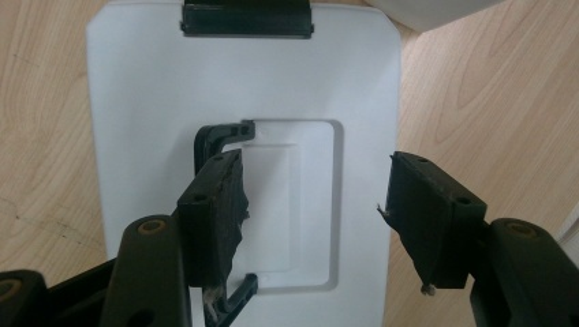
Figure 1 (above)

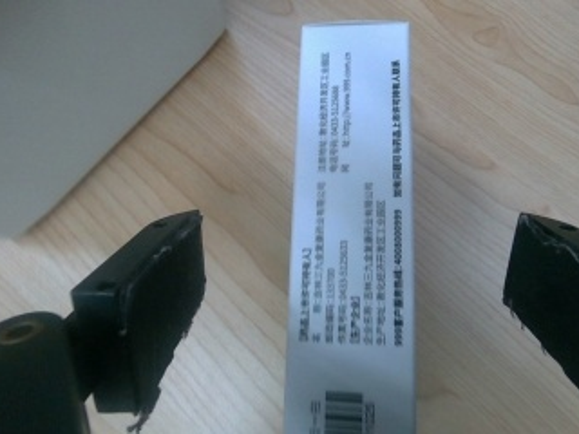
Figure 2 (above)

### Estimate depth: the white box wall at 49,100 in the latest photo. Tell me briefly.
Maybe 14.9 cm.

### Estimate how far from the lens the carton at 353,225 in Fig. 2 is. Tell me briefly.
Roughly 10.1 cm from the viewpoint.

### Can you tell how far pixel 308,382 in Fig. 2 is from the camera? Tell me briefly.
Looks like 9.5 cm.

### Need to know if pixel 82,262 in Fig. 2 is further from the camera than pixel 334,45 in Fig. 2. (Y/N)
Y

